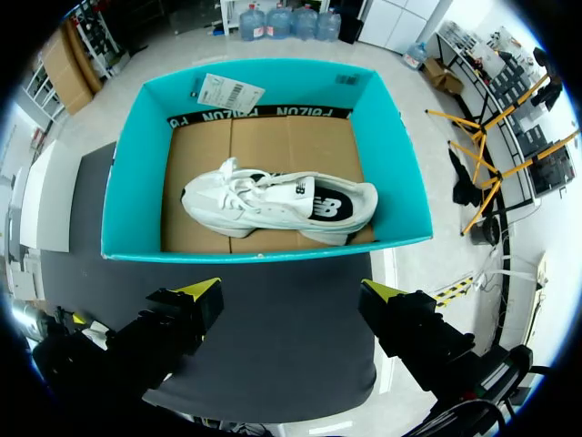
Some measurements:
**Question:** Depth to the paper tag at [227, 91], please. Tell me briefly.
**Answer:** Maybe 27.4 cm.

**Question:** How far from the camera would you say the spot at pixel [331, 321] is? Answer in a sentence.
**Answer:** I'd say 30.0 cm.

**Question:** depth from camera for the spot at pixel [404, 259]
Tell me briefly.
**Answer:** Approximately 113.1 cm.

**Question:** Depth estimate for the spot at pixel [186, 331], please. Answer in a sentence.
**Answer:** That's 6.5 cm.

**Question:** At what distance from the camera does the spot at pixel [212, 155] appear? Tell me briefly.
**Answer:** Maybe 33.5 cm.

